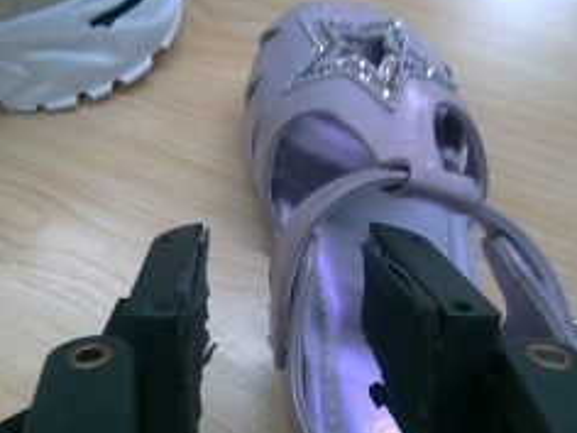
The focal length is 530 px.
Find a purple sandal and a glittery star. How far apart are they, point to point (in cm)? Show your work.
Purple sandal: pixel (365, 148), depth ≈ 13.3 cm
Glittery star: pixel (365, 52), depth ≈ 15.1 cm
Difference in the image plane ≈ 3.0 cm
Depth difference = 15.1 − 13.3 = 1.8 cm
Distance = √(difference in the image plane² + depth difference²) = √(3.0² + 1.8²) = 3.5 cm
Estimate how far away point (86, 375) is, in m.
0.064
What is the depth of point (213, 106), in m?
0.207
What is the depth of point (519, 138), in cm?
19.6
